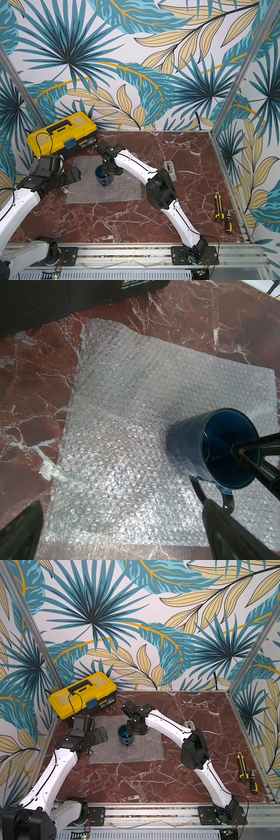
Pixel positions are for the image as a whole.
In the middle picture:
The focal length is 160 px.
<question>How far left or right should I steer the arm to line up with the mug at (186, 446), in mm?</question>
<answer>87 mm right</answer>
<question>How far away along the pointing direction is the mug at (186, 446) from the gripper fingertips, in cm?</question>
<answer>11.3 cm</answer>
